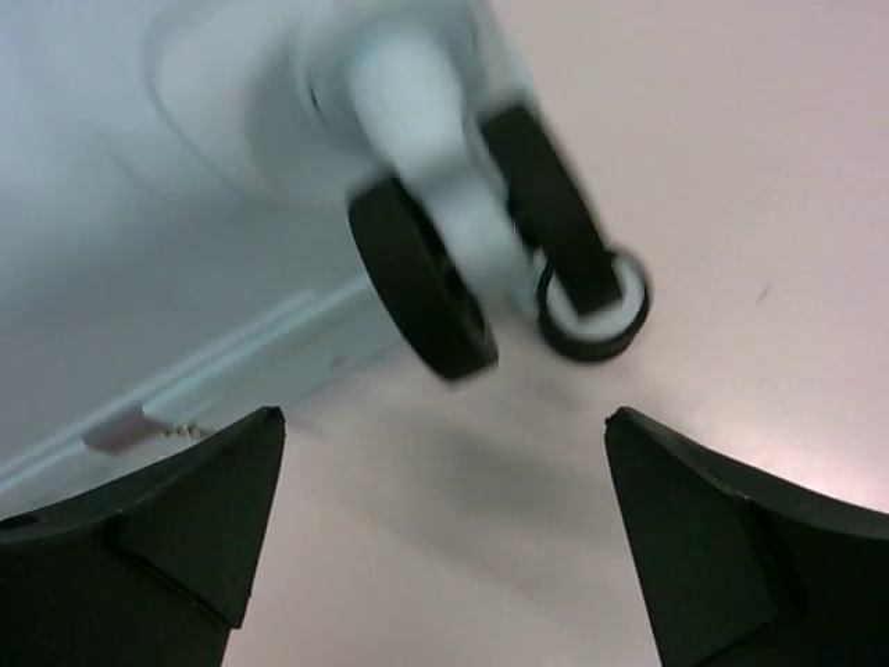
**Which side of the white hub would you tap to send it toward the middle of the picture, right or left?**
right

**Would the white hub have to shift right in the image to move horizontally toward the wheels?**
no

**If the camera moved only as far as the white hub is away, would it still fall short of the wheels?**
no

